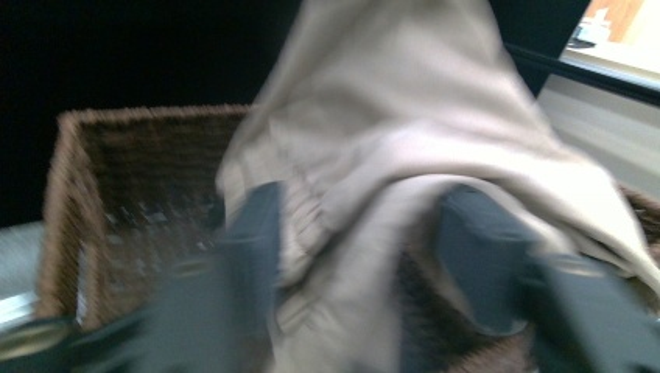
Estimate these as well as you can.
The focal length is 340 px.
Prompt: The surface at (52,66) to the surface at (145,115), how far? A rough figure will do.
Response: 74cm

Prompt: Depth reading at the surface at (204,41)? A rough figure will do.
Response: 82cm

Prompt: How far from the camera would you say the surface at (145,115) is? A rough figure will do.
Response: 27cm

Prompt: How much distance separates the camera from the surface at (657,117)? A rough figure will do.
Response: 106cm

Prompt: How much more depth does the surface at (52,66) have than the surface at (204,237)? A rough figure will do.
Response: 46cm

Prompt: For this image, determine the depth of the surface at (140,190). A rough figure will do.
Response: 30cm

